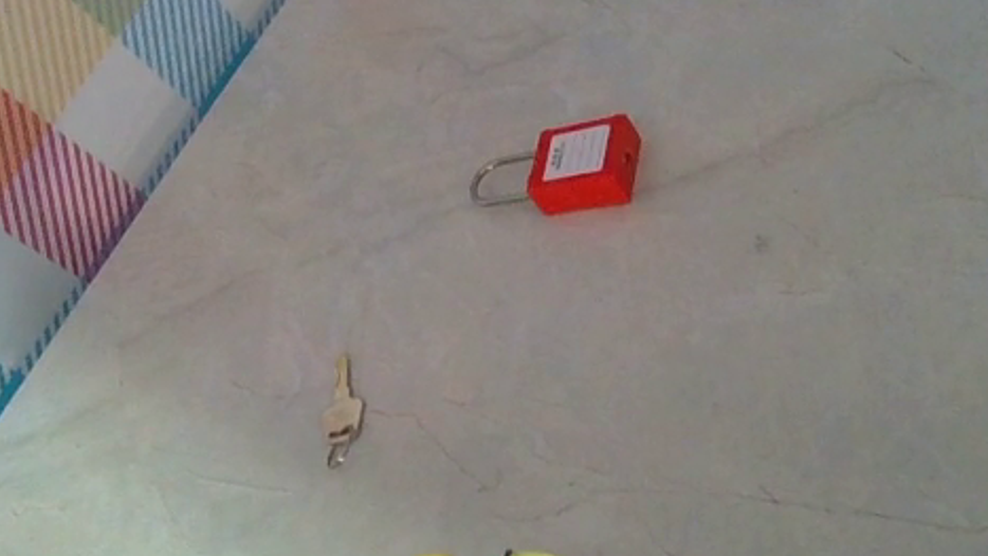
Input: Should a planner that only sees the left half of the picture be able to grasp the small key at <343, 417>?
A: yes
B: no
Output: A
Input: Viewed upside down, would the small key at <343, 417> look higher in the photo than the red padlock?
A: yes
B: no
Output: A
Input: In image terms, which way, right or left, should the gripper shift to go from the red padlock over to the small key at <343, 417>?
A: left
B: right
Output: A
